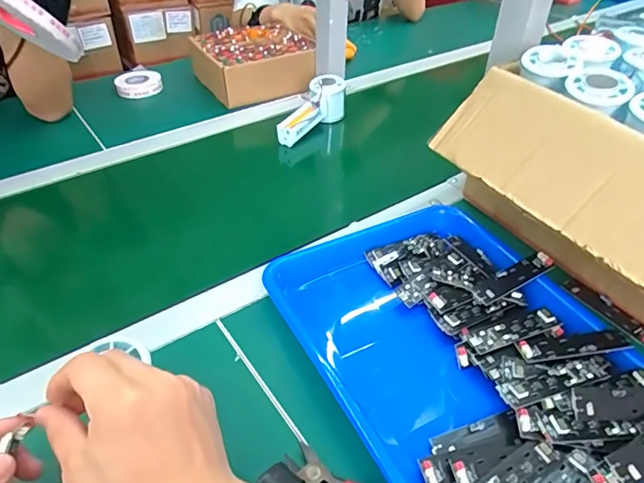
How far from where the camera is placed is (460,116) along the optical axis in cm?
50.2

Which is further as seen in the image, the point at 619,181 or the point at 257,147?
the point at 257,147

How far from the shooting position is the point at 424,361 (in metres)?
0.416

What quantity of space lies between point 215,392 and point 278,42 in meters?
0.640

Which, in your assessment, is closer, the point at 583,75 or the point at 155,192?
the point at 583,75

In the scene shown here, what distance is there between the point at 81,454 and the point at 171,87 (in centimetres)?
77.7

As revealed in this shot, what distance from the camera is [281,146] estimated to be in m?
0.730

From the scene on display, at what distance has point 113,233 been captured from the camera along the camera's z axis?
2.618ft

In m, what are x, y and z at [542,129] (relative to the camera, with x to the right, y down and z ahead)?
(0.205, -0.104, 0.441)

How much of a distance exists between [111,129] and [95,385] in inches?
30.57

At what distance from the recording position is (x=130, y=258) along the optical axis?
83.0cm

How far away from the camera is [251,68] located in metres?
0.807

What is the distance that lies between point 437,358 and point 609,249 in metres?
0.165

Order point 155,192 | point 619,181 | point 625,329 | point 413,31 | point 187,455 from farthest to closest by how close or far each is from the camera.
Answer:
point 413,31 → point 155,192 → point 625,329 → point 619,181 → point 187,455

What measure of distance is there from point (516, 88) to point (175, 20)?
142.1cm

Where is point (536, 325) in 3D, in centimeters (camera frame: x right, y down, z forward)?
(19.3, 7.5, 42.6)

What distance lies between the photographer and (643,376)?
14.84 inches

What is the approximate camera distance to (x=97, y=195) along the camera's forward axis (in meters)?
0.741

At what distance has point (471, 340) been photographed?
0.411 m

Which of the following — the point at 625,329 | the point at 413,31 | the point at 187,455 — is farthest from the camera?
the point at 413,31

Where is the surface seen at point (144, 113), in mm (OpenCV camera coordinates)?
(-338, -243, 902)

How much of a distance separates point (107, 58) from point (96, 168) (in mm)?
1028

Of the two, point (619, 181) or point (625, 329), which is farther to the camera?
point (625, 329)
